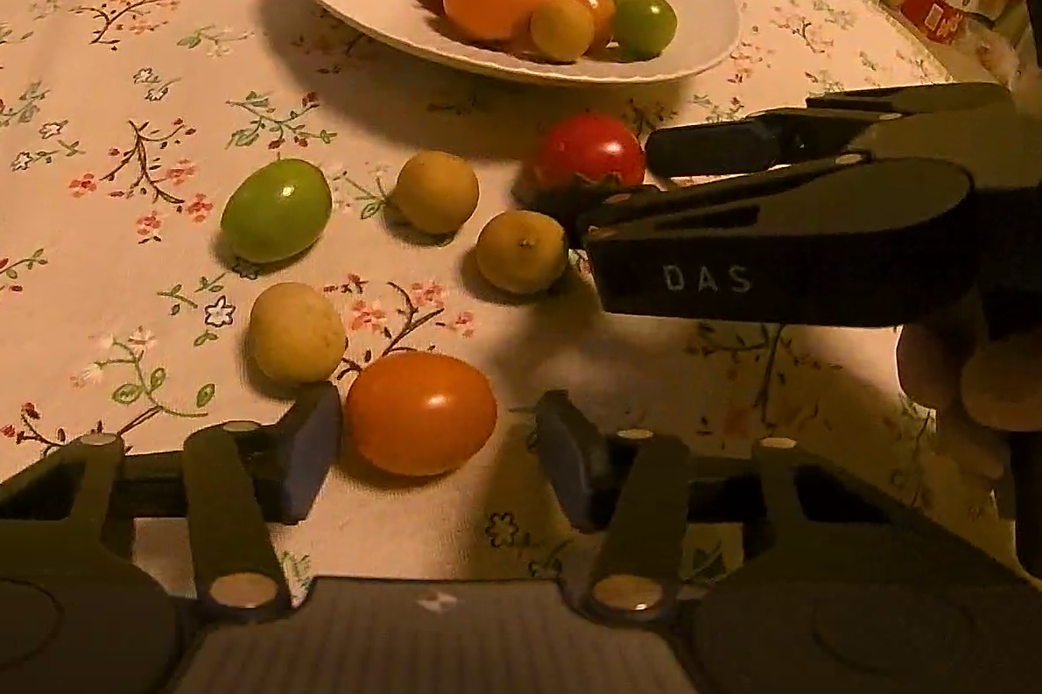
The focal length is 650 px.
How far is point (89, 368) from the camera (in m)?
0.163
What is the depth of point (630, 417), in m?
0.175
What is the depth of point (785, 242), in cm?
10.0
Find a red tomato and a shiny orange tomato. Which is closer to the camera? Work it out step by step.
Red tomato: at (590, 148), depth ~ 20.4 cm
Shiny orange tomato: at (420, 412), depth ~ 14.5 cm
Compare the depths: 14.5 < 20.4
Closer: shiny orange tomato
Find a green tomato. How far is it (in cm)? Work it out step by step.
Pixel: (279, 207)
Edges: (225, 238), (328, 186)
Size in pixels = sqrt((328 - 225)**2 + (238 - 186)**2) = 115 px
Actual size ~ 3.4 cm
Distance = focal length * actual size / size in pixels = 650 * 3.4 / 115 = 19.2 cm
